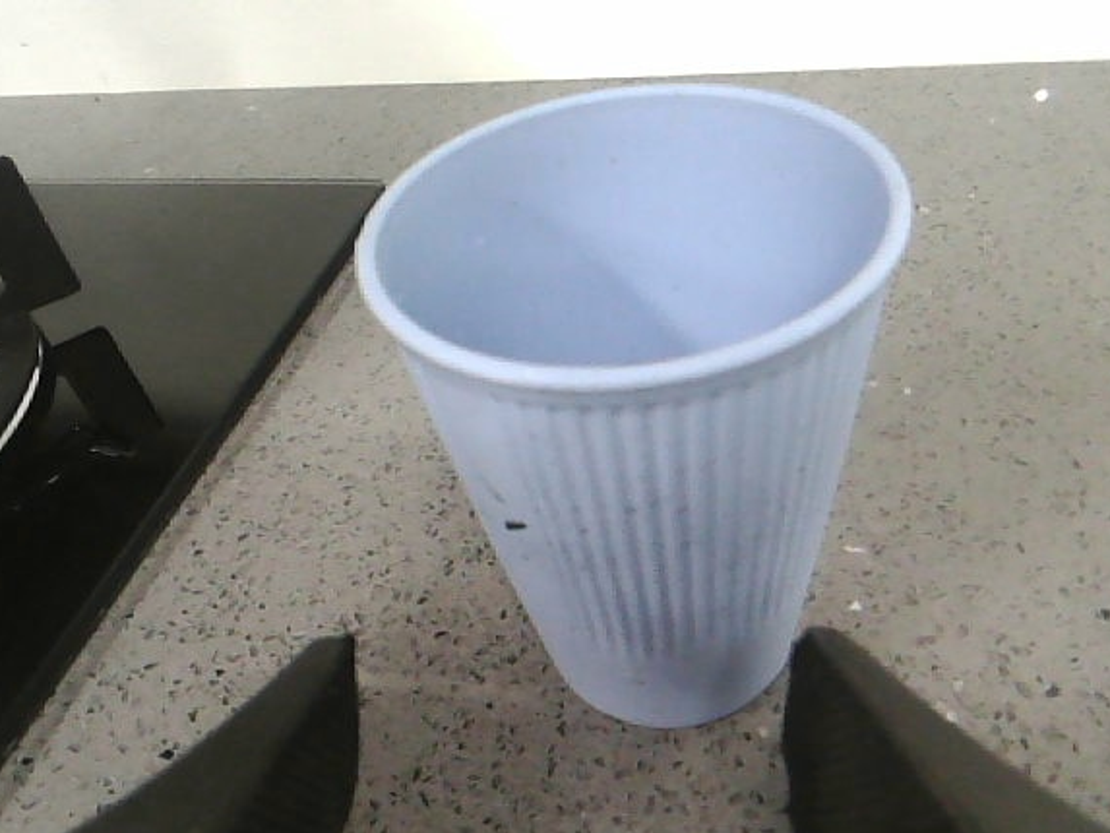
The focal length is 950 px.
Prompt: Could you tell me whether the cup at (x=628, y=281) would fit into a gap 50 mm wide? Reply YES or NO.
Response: NO

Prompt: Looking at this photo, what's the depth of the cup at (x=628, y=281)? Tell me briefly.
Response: The cup at (x=628, y=281) sits about 192 mm away.

